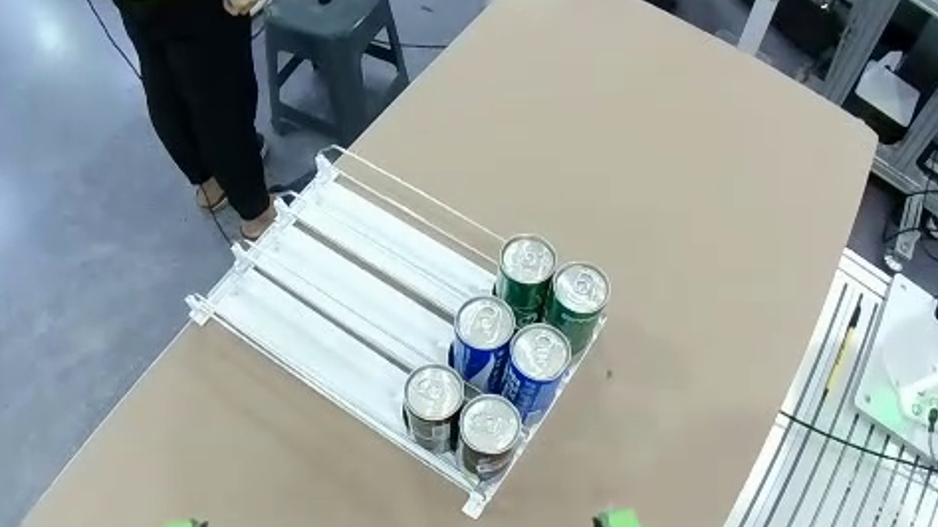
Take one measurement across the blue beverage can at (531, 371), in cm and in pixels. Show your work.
Real span ≈ 4.3 cm
Edge pixels: (511, 362), (558, 384)
Span in pixels = √((558 − 511)² + (384 − 362)²) = 52 px
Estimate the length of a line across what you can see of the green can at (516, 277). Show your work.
Real span ≈ 4.6 cm
Edge pixels: (498, 273), (548, 286)
Span in pixels = √((548 − 498)² + (286 − 273)²) = 52 px
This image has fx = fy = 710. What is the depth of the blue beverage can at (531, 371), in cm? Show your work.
Distance from the camera = focal length × real span ÷ span in pixels = 710 × 4.3 ÷ 52 = 58.7 cm
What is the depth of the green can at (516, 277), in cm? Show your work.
Distance from the camera = focal length × real span ÷ span in pixels = 710 × 4.6 ÷ 52 = 62.8 cm
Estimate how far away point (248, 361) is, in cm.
74.9
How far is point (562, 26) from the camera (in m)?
0.956
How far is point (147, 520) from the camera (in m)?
0.675
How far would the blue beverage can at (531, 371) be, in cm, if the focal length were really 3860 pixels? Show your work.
Distance from the camera = focal length × real span ÷ span in pixels = 3860 × 4.3 ÷ 52 = 319.2 cm
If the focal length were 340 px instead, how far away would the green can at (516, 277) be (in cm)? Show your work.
Distance from the camera = focal length × real span ÷ span in pixels = 340 × 4.6 ÷ 52 = 30.1 cm
